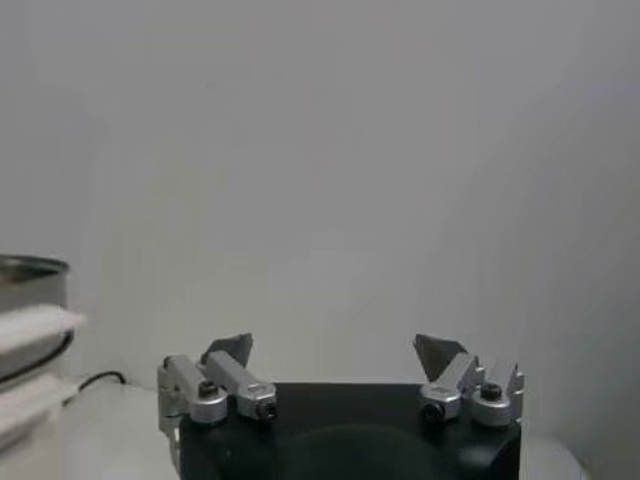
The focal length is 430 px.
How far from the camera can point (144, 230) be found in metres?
0.641

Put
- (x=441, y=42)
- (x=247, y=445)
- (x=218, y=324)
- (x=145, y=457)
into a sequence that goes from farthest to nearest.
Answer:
(x=218, y=324) > (x=441, y=42) > (x=145, y=457) > (x=247, y=445)

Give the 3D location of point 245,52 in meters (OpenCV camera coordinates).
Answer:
(-0.103, -0.259, 0.591)

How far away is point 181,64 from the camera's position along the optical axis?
2.000ft

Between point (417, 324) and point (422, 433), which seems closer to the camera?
point (422, 433)

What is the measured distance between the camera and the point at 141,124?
62.9cm

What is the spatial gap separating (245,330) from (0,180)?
47.8cm

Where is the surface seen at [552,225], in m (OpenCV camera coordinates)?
(0.292, -0.019, 0.539)

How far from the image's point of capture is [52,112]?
25.85 inches

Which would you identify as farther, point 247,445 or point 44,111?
point 44,111

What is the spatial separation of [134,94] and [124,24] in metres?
0.103

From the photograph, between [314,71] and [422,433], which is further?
[314,71]

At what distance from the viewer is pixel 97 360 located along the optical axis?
68.5 cm

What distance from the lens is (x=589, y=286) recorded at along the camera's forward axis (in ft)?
1.763

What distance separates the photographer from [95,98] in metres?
0.639

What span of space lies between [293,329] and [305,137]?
0.270m

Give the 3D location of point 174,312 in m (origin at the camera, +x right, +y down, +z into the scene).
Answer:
(-0.223, 0.110, 0.648)

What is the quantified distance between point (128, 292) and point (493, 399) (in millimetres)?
626

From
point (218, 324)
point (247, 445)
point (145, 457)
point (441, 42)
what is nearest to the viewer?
point (247, 445)

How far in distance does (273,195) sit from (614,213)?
0.435 metres

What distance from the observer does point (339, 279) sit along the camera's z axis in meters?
0.593

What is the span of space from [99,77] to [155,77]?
9.4 cm

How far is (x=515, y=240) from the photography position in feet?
1.799
